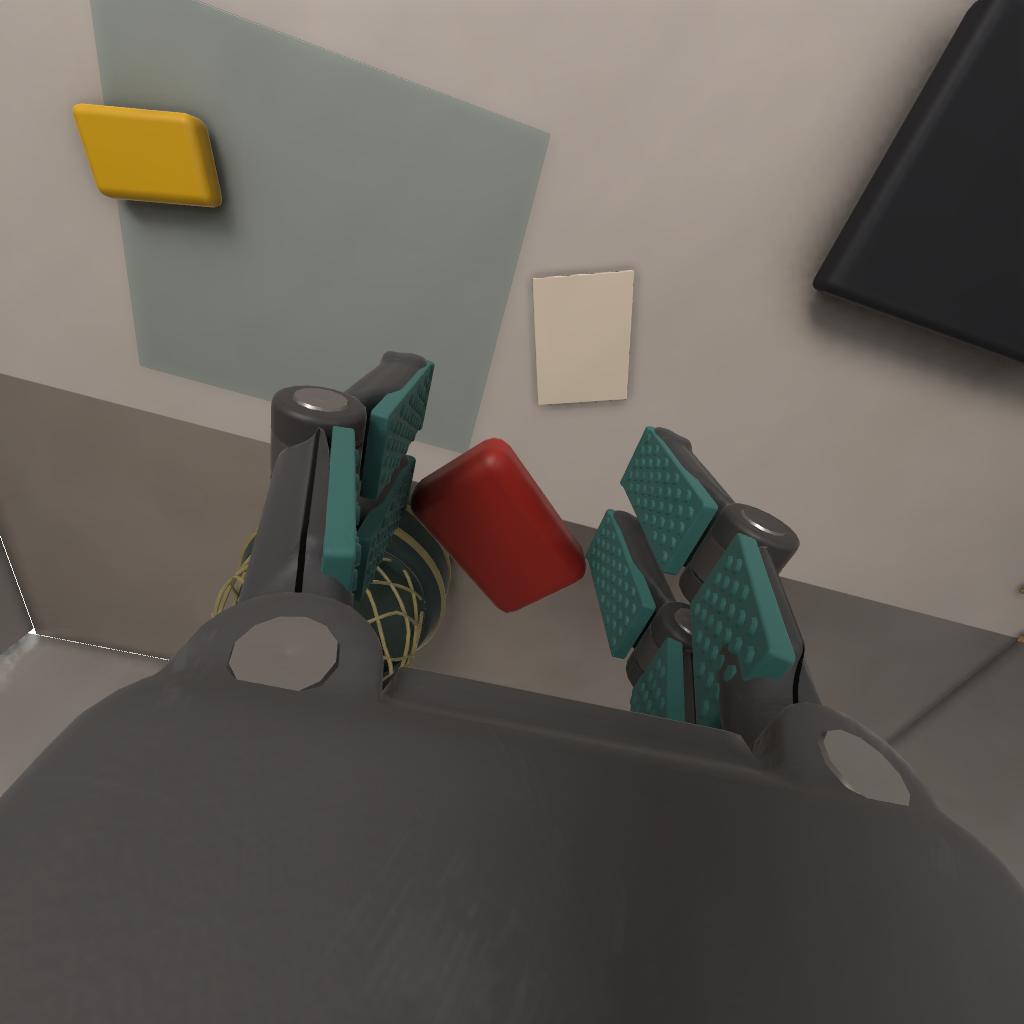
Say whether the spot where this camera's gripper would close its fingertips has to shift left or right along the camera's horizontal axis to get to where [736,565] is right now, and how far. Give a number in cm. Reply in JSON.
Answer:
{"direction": "right", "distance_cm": 3.8}

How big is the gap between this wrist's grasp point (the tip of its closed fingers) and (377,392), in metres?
0.050

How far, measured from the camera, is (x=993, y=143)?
0.246 metres

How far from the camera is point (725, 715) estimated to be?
0.062 meters

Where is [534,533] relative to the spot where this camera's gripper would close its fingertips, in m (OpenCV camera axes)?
(0.005, 0.012, 0.004)

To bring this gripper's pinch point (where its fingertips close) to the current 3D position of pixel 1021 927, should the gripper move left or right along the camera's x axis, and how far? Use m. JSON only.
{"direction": "right", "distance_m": 0.036}

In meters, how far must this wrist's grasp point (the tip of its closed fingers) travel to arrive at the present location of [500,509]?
0.007

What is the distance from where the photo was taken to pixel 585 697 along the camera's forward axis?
1.699 m

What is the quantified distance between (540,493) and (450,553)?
0.033 m

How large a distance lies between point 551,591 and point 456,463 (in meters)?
0.051

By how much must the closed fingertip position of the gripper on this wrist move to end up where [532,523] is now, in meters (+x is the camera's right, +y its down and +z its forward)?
(0.004, 0.009, 0.003)

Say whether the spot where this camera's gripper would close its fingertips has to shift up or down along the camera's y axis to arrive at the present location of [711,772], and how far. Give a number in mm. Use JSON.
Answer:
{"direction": "down", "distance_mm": 28}

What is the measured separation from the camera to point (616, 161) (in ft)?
0.918

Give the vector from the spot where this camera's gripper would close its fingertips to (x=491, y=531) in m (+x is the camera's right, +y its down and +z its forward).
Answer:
(-0.008, 0.011, 0.004)

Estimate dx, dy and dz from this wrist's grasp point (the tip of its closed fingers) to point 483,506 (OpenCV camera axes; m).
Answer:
(-0.010, 0.004, 0.000)

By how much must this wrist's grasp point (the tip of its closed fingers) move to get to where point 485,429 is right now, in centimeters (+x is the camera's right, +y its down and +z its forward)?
(-2.4, -6.3, 24.3)

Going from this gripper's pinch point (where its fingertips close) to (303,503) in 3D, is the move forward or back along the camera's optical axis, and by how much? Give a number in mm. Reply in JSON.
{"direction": "back", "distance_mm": 70}

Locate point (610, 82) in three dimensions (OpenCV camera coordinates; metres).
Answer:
(0.057, -0.249, 0.261)

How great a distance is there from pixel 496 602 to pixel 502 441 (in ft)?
0.176

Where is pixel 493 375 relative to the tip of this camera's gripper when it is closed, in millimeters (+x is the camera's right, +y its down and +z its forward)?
(-16, -100, 220)
